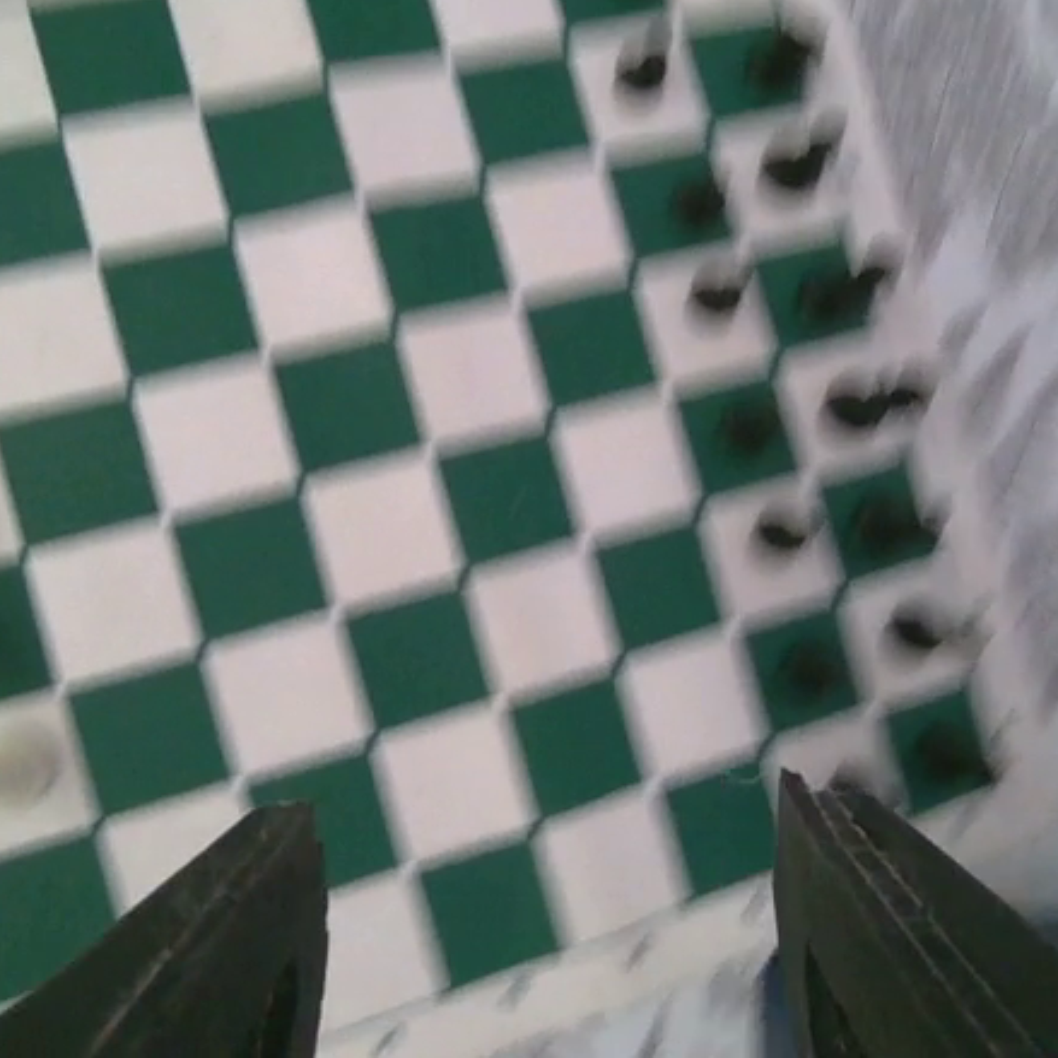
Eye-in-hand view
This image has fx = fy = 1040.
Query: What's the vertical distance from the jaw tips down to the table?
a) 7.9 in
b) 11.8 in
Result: a
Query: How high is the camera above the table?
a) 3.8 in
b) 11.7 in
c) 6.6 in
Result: b
